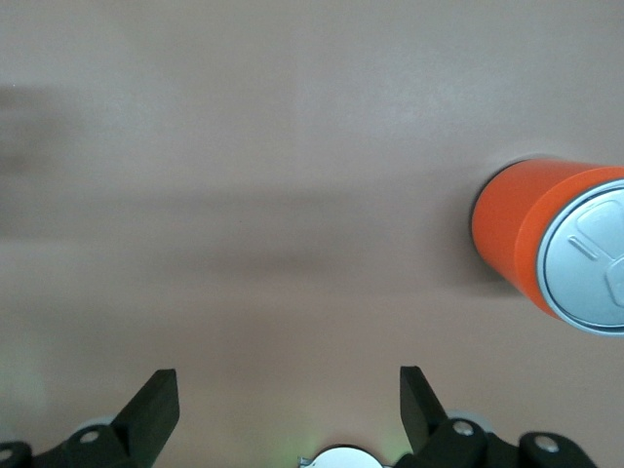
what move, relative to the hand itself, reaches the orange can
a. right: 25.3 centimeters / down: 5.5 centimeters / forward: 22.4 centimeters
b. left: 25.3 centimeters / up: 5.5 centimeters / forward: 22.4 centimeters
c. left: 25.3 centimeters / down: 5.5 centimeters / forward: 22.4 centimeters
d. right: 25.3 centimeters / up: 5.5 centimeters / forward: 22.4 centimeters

d. right: 25.3 centimeters / up: 5.5 centimeters / forward: 22.4 centimeters

